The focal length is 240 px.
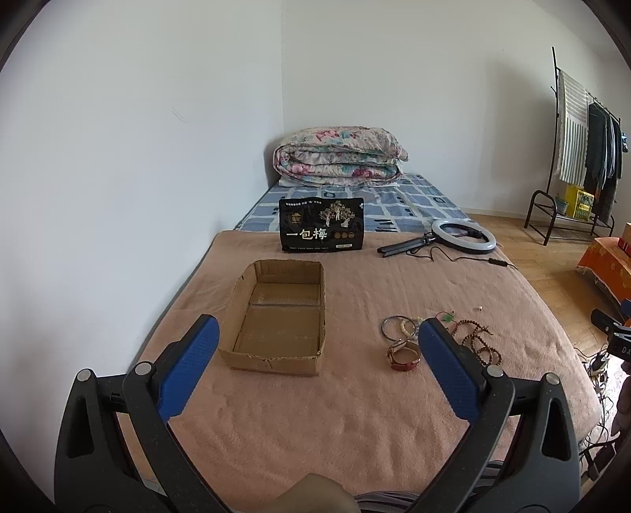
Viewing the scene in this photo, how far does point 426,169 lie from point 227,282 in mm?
1656

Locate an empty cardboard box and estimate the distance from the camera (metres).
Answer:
(276,316), 0.469 metres

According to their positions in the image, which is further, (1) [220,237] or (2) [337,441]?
(1) [220,237]

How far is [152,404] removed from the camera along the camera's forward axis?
5.0 cm

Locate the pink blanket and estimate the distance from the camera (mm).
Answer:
[335,414], 294 mm

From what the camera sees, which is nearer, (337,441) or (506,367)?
(337,441)

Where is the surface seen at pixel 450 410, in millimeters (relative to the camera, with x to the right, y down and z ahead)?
(205, 248, 270)

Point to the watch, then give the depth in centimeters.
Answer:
[404,353], 37.9 centimeters

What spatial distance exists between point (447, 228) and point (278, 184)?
0.903 metres

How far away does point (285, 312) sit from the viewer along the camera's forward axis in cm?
47.8

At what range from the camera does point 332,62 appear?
131.5 cm

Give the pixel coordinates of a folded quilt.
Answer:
(339,156)

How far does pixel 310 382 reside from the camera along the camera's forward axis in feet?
1.128

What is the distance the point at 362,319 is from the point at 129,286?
47.2 cm

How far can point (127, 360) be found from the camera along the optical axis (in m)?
0.333

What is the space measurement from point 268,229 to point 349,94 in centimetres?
121.8

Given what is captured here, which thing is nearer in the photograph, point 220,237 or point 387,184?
point 220,237

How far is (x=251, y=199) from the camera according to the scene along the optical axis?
1.067 m

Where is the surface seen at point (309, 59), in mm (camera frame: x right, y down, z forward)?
(-51, -1317, 1314)

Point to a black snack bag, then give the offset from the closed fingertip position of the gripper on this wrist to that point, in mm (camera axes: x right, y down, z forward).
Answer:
(322,231), offset (15, -83, 533)

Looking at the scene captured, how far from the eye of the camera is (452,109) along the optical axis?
1.383m

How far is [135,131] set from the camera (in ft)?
1.117
